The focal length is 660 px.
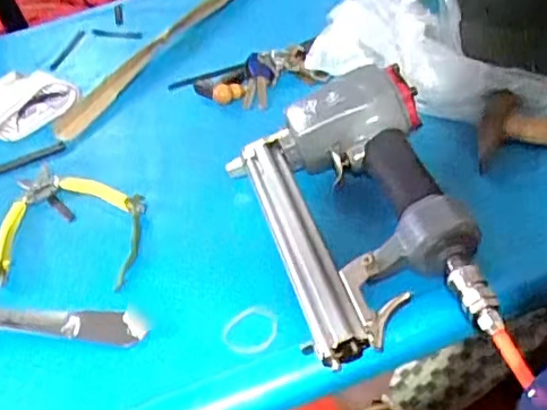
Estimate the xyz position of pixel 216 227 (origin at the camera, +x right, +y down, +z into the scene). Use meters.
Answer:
(-0.048, 0.019, 0.571)

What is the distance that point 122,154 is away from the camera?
0.649 m

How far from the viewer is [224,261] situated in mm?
546

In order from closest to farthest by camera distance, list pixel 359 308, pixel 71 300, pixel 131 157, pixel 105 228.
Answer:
pixel 359 308
pixel 71 300
pixel 105 228
pixel 131 157

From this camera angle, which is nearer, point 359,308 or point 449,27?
point 359,308

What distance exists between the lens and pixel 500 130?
0.575 metres

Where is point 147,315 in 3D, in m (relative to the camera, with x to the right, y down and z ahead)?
(-0.096, 0.084, 0.512)

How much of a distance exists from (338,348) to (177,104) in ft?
1.168

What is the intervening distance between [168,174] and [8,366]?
0.222 metres

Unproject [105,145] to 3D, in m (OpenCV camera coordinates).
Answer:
(-0.166, -0.059, 0.667)

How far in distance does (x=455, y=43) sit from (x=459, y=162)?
12.7 cm

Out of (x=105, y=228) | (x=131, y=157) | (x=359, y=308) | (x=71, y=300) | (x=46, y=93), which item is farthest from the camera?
(x=46, y=93)

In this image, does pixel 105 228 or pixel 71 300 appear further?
pixel 105 228

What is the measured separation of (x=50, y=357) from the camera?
0.483 meters

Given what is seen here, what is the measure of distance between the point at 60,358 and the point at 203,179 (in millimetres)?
203

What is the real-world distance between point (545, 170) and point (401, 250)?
16.2 centimetres

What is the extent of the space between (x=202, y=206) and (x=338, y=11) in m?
0.238

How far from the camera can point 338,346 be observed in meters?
0.428

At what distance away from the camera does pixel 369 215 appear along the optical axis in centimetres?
55.6

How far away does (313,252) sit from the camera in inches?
18.79

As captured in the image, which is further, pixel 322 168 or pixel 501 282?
pixel 322 168

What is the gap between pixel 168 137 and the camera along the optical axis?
66.1 centimetres

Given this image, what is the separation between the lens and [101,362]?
18.87 inches
